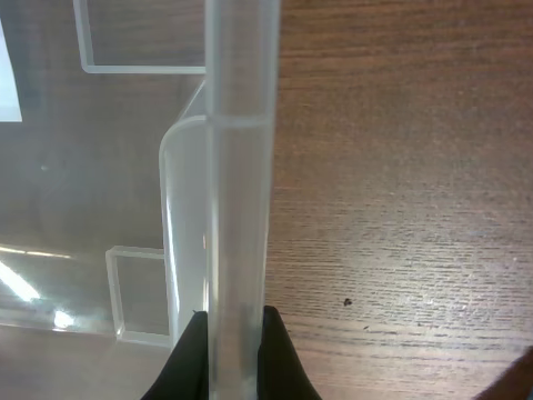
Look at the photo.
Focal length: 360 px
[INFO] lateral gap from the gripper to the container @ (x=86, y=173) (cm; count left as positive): 7.7
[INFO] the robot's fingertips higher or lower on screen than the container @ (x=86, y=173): lower
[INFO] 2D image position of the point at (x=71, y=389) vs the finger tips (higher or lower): lower
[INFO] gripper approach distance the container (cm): 12.4
